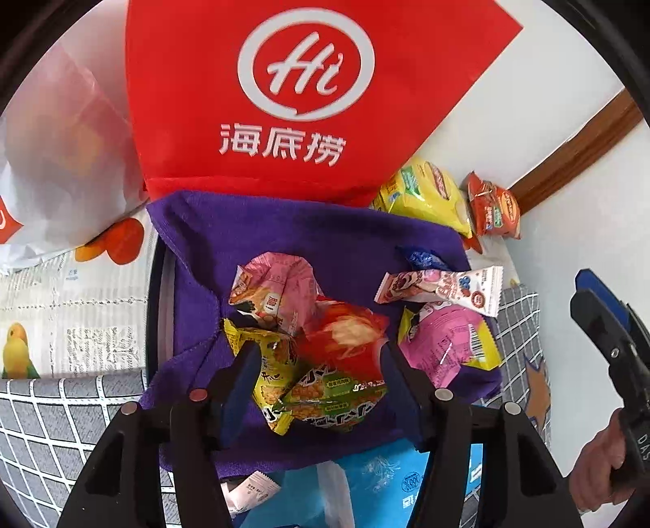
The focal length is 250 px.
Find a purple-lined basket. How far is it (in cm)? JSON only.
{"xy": [284, 228], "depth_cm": 22.6}
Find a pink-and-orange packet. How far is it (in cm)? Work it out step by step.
Position in the image: (276, 293)
Opposite edges: (232, 285), (316, 301)
Apparent size = sqrt((316 - 232)^2 + (301 - 285)^2) = 86 px
Real size ≈ 5.4 cm
Depth = focal length * real size / apparent size = 250 * 5.4 / 86 = 15.7 cm
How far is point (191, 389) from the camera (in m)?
0.154
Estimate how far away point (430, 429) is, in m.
0.062
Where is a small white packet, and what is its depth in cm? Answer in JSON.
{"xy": [252, 492], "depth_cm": 11.4}
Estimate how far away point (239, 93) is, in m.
0.118
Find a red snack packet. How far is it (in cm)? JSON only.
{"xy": [345, 337], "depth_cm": 13.1}
